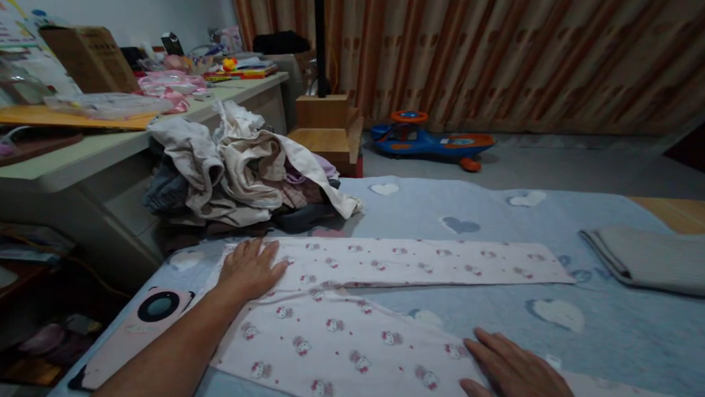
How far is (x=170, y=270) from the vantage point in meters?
0.41

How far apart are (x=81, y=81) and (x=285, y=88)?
884mm

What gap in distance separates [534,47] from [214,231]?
211.2cm

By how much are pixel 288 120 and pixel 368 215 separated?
1.02 meters

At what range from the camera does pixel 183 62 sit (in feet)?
2.67

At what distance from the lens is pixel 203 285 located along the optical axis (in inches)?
15.07

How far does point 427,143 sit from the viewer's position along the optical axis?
1947mm

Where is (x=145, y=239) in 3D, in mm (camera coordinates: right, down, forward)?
(-436, 113, 460)

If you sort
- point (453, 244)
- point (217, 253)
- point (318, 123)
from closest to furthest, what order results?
point (217, 253) → point (453, 244) → point (318, 123)

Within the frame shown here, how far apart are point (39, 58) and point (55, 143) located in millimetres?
582

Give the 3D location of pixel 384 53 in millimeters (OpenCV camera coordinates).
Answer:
(180, -1193, 1695)

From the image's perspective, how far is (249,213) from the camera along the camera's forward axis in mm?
461

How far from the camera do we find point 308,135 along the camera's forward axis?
91.9 centimetres

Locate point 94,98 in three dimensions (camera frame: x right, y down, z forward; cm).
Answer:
(-49.4, -25.7, 42.0)

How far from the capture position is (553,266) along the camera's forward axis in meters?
0.50

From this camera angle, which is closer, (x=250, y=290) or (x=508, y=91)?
(x=250, y=290)

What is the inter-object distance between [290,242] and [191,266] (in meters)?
0.20

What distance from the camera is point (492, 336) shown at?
358mm

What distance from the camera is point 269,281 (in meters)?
0.39

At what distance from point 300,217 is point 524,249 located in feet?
1.41

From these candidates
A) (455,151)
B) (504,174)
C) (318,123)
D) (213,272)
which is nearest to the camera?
(213,272)

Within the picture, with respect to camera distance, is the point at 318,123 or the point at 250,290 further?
the point at 318,123
